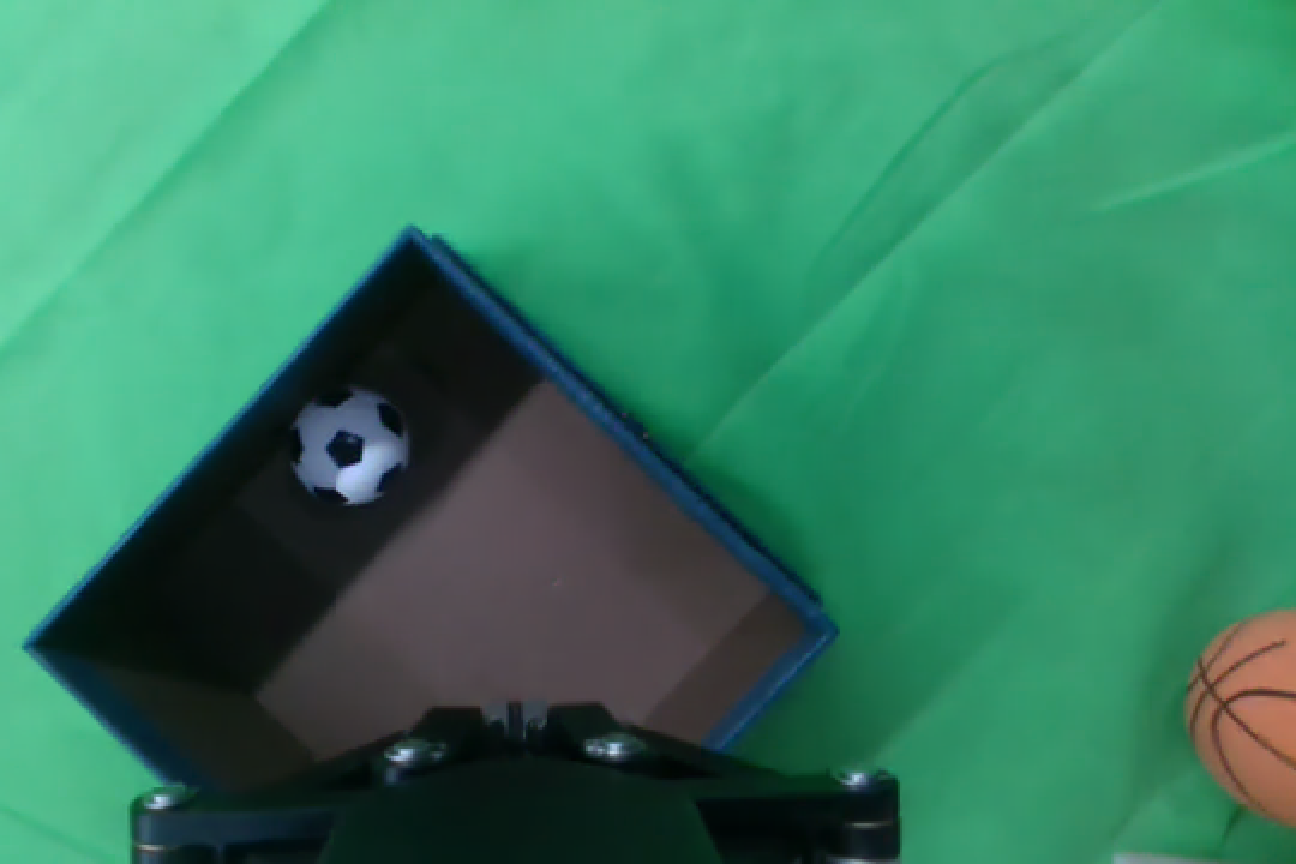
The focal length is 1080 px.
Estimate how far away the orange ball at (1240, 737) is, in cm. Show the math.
Real size ≈ 5.0 cm
Edges: (1240, 622), (1240, 802)
Size in the image = 802 - 622 = 180 px
Distance = focal length × real size / size in the image = 1080 × 5.0 / 180 = 30.0 cm
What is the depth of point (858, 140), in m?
0.34
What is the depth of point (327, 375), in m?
0.31
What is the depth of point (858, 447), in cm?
33.7
